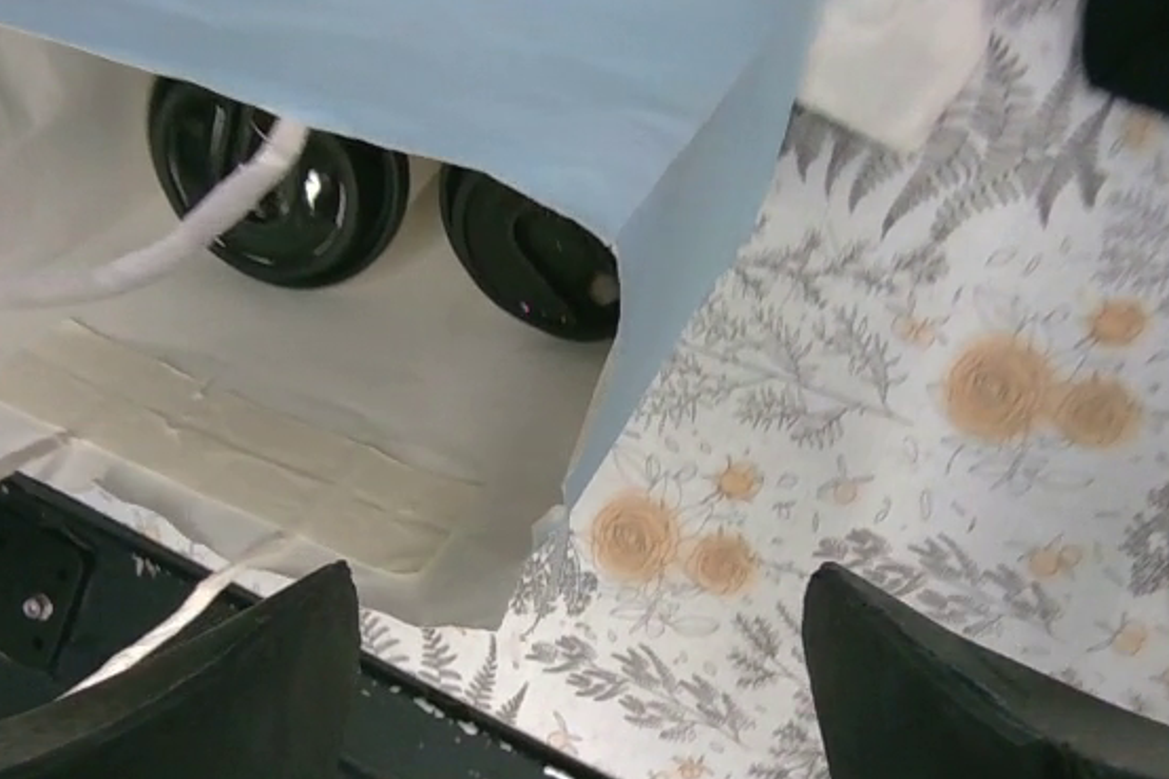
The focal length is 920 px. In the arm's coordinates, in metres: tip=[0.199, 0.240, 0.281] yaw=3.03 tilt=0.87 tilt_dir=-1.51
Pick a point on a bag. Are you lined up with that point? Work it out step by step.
Bag: pixel (349, 416)
Where the gripper would land if lowered vertically: (706, 499)
Gap right in the picture: about -0.100 m
Gap up in the picture: about 0.033 m
Picture right, in the arm's axes = (cos(yaw), sin(yaw)) = (cos(3.03), sin(3.03)) = (-0.994, 0.111)
Picture up, in the arm's axes = (-sin(yaw), cos(yaw)) = (-0.111, -0.994)
Move = gap right * picture right + gap up * picture up = -0.100 * (-0.994, 0.111) + 0.033 * (-0.111, -0.994) = (0.096, -0.044) m
Goal = tip + move = (0.199, 0.240) + (0.096, -0.044) = (0.295, 0.196) m
Distance to move = sqrt(0.096^2 + (-0.044)^2) = 0.106 m
Lined up (within 0.02 m)? 0.106 >= 0.02, so no
